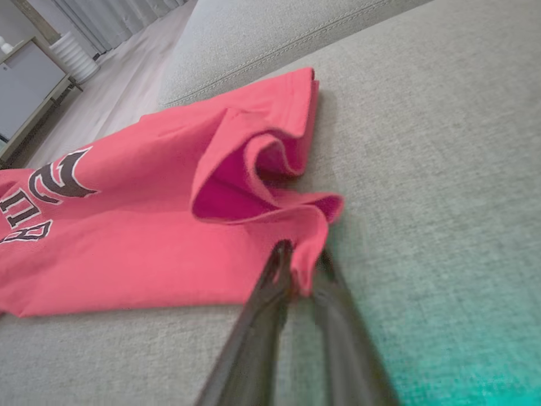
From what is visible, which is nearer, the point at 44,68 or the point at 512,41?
the point at 512,41

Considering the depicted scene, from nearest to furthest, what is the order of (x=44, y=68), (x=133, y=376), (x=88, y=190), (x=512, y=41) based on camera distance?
(x=133, y=376) < (x=512, y=41) < (x=88, y=190) < (x=44, y=68)

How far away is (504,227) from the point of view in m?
0.079

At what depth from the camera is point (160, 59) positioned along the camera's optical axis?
2.044 m

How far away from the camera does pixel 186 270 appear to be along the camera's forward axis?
123 mm

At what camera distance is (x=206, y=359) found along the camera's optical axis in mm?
98

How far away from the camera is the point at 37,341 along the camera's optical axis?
0.485 feet

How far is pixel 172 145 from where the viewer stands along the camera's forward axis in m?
0.138

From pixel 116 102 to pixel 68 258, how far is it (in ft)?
6.660

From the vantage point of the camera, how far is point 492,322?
0.066 meters

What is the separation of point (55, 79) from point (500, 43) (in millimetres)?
3014

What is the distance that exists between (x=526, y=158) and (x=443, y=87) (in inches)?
2.24

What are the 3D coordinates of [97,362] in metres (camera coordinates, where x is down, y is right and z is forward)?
(0.069, -0.074, 0.120)

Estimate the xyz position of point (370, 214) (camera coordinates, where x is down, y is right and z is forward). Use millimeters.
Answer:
(4, 38, 103)

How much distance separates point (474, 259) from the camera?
7.8 centimetres

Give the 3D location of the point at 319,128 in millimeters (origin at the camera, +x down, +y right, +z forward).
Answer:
(-40, 27, 151)

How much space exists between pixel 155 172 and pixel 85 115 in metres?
2.330

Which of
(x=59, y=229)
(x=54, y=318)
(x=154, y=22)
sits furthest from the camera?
(x=154, y=22)

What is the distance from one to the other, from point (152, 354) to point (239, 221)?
63 mm

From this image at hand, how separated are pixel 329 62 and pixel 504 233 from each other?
17.0cm

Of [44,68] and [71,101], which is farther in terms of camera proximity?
[71,101]

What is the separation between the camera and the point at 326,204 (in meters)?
0.104

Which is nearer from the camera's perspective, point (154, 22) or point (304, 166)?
point (304, 166)
